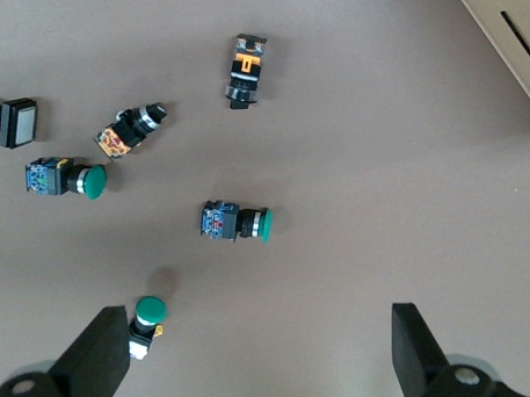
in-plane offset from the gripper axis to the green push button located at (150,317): left by 16 cm, down by 19 cm
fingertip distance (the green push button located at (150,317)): 44 cm
